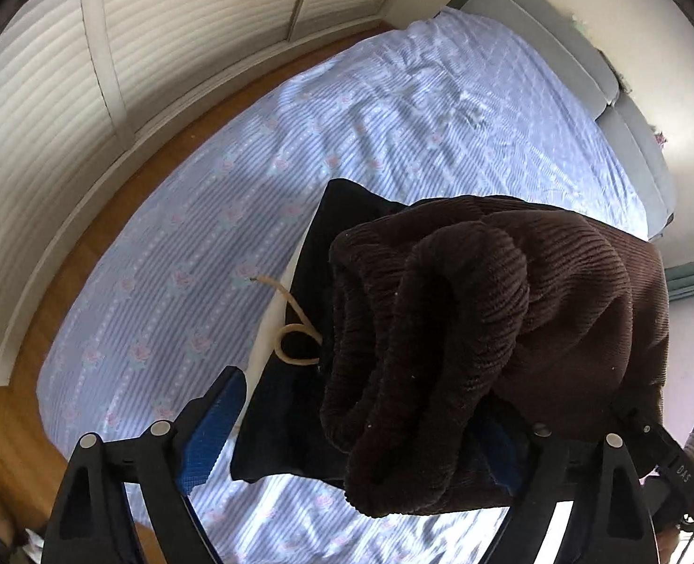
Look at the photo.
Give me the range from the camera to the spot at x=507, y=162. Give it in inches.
19.4in

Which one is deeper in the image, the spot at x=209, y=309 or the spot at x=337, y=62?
the spot at x=337, y=62

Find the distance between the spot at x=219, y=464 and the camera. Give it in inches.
9.3in

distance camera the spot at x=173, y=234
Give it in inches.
10.6in

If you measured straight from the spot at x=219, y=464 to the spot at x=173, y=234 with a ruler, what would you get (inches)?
9.8in

